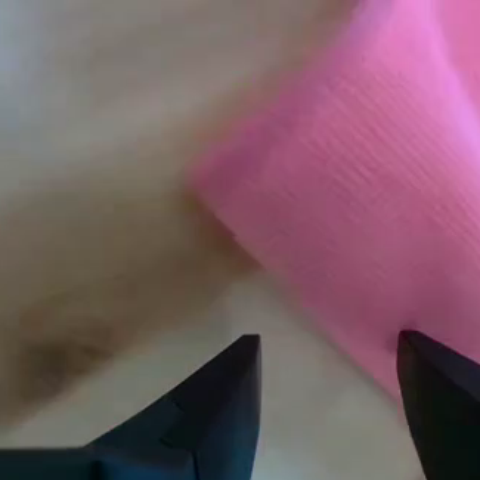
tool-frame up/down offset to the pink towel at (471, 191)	1.3 inches up.
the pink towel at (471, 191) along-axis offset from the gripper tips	1.1 inches.
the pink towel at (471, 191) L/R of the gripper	Right.
